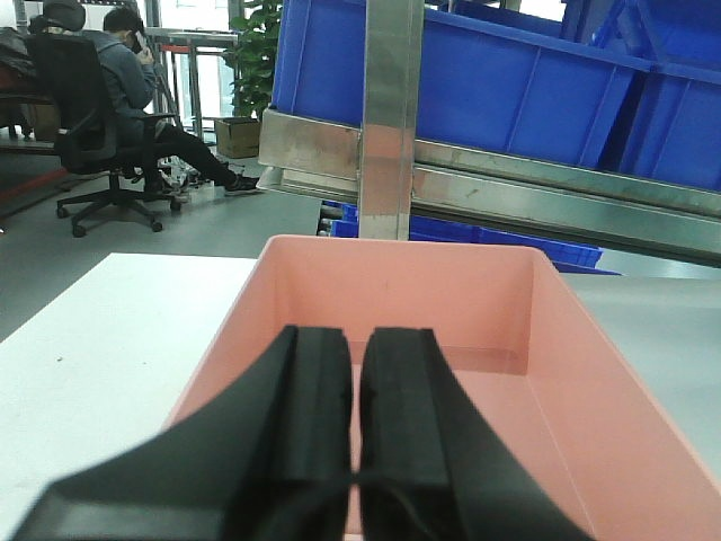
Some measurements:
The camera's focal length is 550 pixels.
the point at <448, 397> distance to camera: 8.7 centimetres
which farther the point at <500, 40> or the seated person at pixel <130, 68>: the seated person at pixel <130, 68>
the seated person at pixel <130, 68> → the point at <720, 213> length: 236.8 centimetres
the point at <537, 222> distance from lens: 71.6 centimetres
